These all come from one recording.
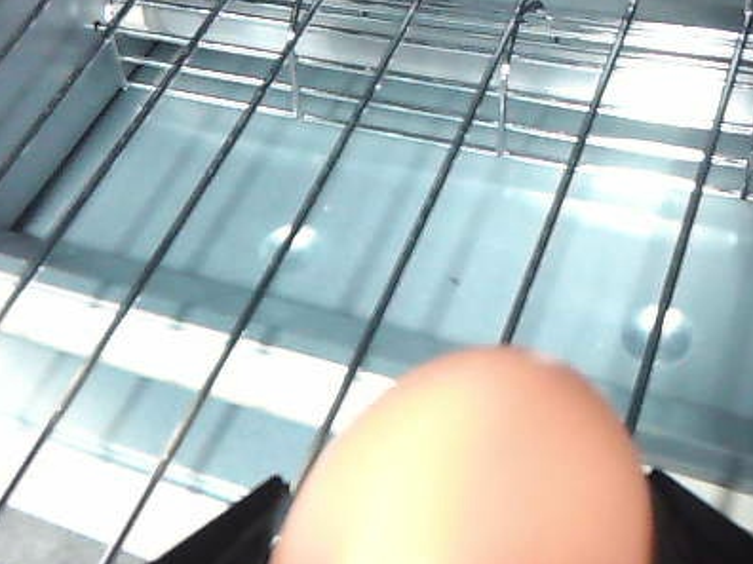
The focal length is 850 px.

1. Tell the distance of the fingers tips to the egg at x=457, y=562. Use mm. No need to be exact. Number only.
32
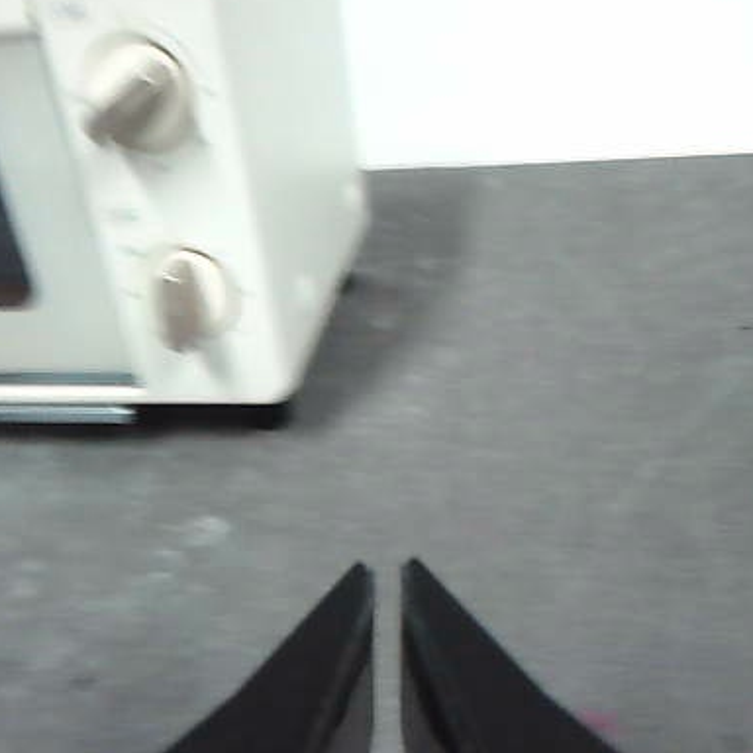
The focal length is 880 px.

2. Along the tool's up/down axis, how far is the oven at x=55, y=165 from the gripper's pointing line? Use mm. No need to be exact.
up by 26
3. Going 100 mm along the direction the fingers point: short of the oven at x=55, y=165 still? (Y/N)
Y
